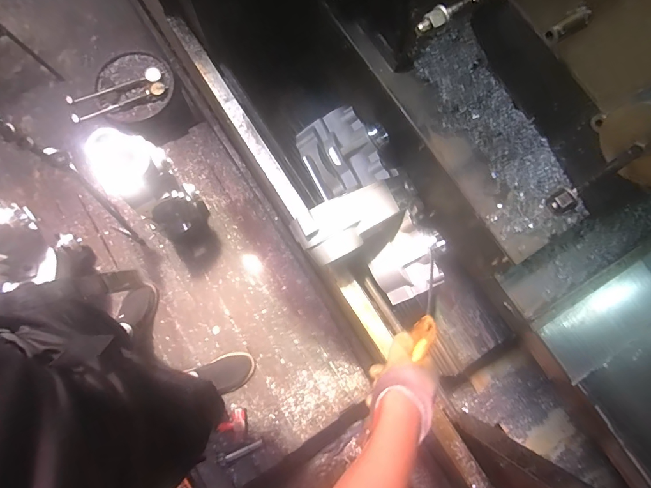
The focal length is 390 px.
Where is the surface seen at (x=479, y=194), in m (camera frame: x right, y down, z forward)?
(0.315, -0.101, 0.792)

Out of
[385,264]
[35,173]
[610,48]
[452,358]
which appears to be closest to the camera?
[610,48]

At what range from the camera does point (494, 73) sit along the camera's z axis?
2.603ft

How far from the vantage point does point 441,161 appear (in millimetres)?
820

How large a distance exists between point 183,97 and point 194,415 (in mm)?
1190

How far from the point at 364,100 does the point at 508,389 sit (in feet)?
3.26

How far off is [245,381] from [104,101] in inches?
43.68

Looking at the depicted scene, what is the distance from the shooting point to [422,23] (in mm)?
492

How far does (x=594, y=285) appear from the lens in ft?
2.75

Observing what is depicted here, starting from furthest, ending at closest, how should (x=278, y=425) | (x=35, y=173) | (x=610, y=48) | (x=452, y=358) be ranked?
1. (x=35, y=173)
2. (x=278, y=425)
3. (x=452, y=358)
4. (x=610, y=48)

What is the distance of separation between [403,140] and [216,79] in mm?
482

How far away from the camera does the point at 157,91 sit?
4.594 feet

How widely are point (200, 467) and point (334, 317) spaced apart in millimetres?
634

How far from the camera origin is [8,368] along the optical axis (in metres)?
0.31

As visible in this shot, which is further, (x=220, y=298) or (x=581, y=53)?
(x=220, y=298)

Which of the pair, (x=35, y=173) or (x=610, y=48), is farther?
(x=35, y=173)

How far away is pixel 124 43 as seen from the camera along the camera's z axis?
1.75 metres

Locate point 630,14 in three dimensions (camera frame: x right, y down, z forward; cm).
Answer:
(43.1, -32.4, 54.6)

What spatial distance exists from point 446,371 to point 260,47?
1.08 meters

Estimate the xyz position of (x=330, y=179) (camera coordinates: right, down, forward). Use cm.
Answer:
(1.2, -14.7, 88.0)

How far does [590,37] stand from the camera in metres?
0.60

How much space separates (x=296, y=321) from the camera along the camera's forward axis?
1.35 meters

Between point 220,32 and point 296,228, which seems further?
point 220,32
